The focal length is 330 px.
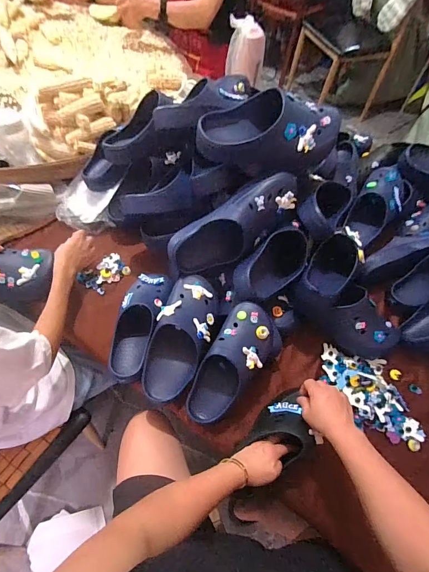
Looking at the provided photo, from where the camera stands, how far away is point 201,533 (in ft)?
1.801

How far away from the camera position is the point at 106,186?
943 mm

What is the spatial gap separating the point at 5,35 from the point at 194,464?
152.0 cm

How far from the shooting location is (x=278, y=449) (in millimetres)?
562

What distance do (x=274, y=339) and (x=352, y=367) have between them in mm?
206

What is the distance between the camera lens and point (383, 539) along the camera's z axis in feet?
1.265

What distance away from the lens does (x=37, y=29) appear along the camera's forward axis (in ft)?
4.642

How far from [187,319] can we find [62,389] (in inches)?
15.58

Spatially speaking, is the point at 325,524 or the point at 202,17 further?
the point at 202,17

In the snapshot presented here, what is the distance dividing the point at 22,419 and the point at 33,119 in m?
0.802

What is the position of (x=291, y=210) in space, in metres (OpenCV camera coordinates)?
(0.157, -0.147, 0.769)

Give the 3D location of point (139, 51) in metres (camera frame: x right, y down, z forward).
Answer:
(-0.307, -0.874, 1.463)

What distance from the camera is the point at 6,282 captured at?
0.722 m

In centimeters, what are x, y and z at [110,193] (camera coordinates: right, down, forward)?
(-29.1, -23.8, 94.2)

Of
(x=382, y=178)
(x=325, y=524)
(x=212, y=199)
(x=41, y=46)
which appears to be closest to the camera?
(x=325, y=524)

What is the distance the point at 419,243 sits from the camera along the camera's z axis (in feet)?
2.959

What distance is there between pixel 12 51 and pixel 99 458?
1470mm

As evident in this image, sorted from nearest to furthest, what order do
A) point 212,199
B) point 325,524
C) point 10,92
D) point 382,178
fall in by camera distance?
point 325,524 → point 212,199 → point 382,178 → point 10,92

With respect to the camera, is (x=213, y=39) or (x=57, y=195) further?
(x=213, y=39)

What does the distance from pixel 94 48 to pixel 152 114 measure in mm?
877

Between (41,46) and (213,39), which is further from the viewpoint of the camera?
(213,39)

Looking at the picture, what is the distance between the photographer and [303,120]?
0.724 m

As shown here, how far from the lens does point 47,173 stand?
913 millimetres
